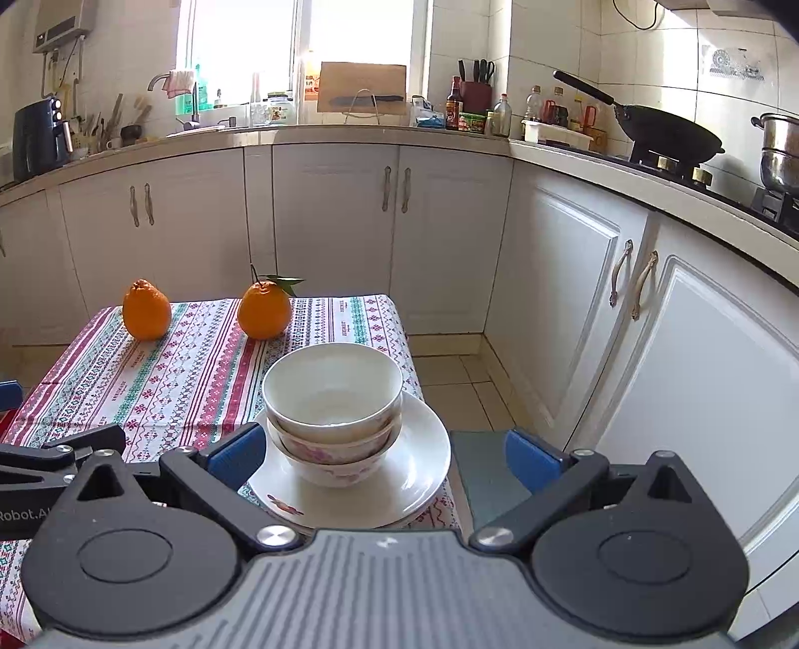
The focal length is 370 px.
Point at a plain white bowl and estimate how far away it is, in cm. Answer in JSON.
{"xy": [331, 393], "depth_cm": 31.6}
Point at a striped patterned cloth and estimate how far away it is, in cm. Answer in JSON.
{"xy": [190, 386], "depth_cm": 42.6}
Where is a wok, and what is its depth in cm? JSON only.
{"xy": [667, 134], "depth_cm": 57.7}
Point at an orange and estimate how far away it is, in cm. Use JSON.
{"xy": [145, 307], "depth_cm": 46.3}
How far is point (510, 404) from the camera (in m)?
1.21
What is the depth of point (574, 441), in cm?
83.3
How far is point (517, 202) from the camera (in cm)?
107.1
